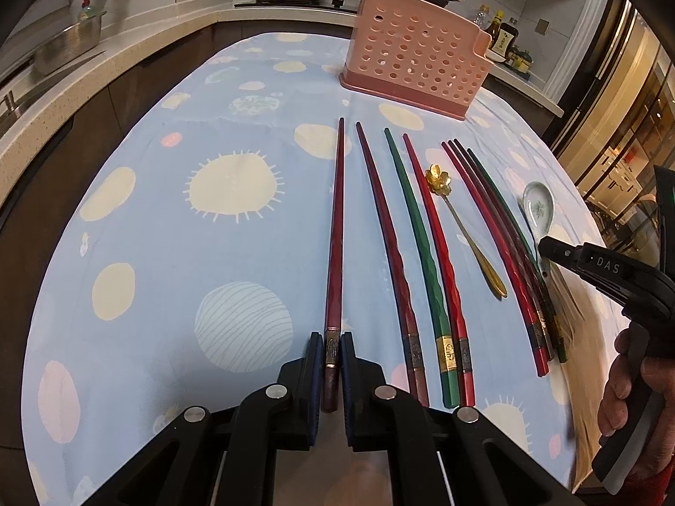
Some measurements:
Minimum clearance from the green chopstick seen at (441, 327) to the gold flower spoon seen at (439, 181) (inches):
1.1
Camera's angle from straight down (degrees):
35
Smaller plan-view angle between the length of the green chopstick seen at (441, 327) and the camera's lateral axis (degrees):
82
